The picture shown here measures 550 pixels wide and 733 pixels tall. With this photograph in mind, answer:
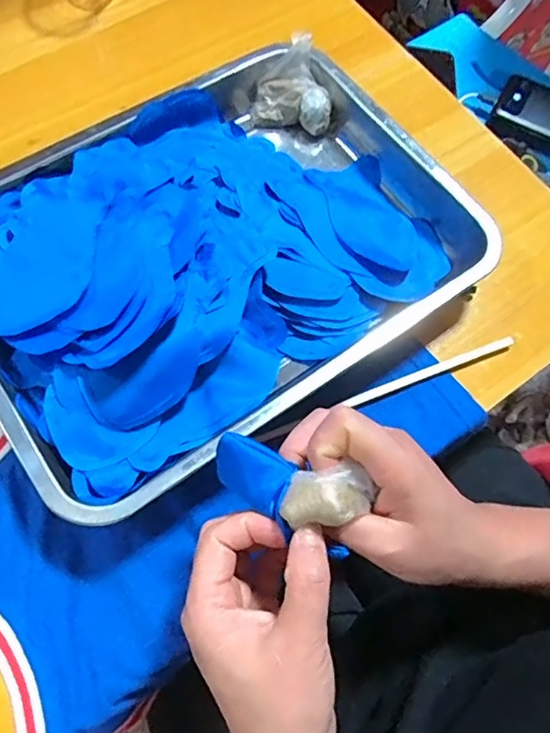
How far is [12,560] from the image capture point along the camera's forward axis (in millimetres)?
325

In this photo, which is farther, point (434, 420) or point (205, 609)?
point (434, 420)

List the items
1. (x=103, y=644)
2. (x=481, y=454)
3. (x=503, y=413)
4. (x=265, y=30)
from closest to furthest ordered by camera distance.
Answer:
1. (x=103, y=644)
2. (x=481, y=454)
3. (x=265, y=30)
4. (x=503, y=413)

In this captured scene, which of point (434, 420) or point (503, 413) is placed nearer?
point (434, 420)

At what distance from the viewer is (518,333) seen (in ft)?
1.34

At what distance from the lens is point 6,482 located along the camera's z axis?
34.2cm

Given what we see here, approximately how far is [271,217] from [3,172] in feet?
0.67

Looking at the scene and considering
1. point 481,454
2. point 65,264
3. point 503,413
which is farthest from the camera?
point 503,413

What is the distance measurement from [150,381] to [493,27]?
769mm

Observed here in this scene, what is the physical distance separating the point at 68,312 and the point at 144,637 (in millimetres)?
205

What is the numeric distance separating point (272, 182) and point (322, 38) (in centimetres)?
26.4

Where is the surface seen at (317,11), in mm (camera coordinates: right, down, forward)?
(47, -389, 576)

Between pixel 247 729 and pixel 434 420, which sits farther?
pixel 434 420

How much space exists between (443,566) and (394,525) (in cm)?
3.1

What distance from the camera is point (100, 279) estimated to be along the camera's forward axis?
0.34 metres

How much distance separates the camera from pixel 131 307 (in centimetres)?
32.9

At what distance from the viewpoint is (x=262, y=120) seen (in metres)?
0.47

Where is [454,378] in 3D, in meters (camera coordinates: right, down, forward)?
(0.132, 0.009, 0.388)

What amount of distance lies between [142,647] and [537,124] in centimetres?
67.2

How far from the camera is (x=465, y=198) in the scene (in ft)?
1.33

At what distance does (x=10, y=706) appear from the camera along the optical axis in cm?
30.4

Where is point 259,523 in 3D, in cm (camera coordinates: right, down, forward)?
(-0.8, 7.6, 25.4)

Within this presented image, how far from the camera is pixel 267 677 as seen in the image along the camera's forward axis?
225 millimetres
